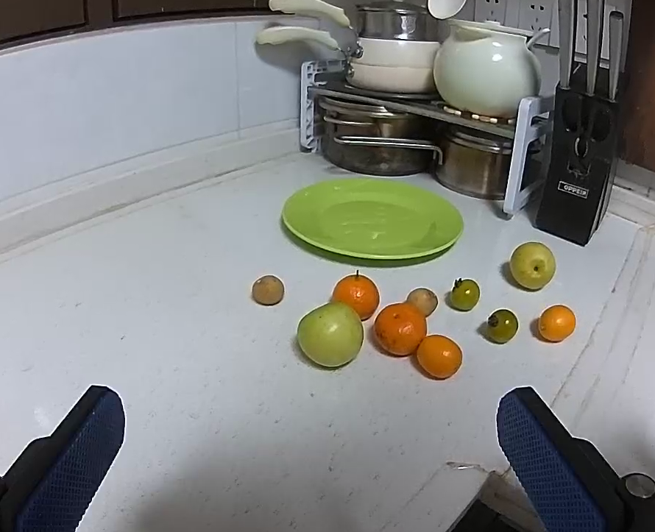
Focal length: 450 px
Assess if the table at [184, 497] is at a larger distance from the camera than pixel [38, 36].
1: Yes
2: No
2: No
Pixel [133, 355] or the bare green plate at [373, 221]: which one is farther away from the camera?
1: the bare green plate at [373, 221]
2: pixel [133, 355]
1: the bare green plate at [373, 221]
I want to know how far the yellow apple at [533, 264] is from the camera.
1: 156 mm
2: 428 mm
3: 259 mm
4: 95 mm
2: 428 mm
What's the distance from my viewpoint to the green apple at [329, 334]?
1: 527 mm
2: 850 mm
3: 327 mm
3: 327 mm
